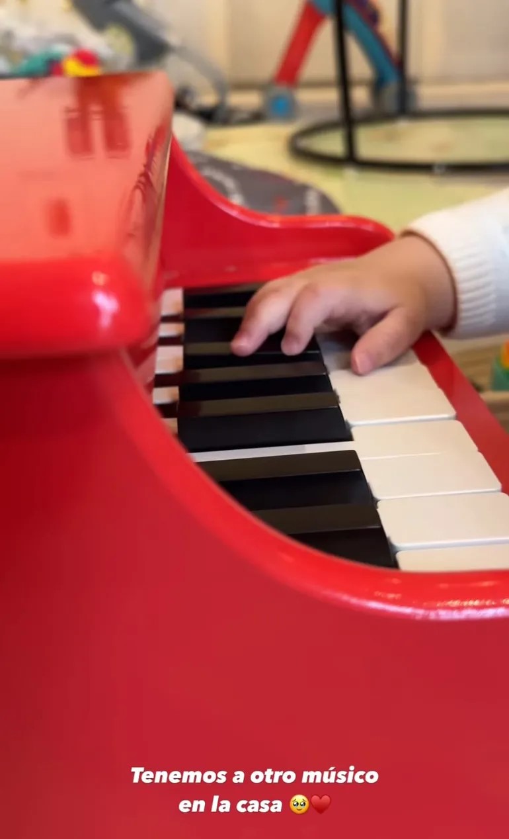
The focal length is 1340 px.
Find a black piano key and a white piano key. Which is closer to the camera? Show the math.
Black piano key: pixel (244, 375), depth ≈ 52.7 cm
White piano key: pixel (272, 452), depth ≈ 47.7 cm
Comparison: 47.7 < 52.7
Answer: white piano key
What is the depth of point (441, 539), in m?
0.434
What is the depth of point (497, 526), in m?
0.440
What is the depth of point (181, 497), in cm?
38.1
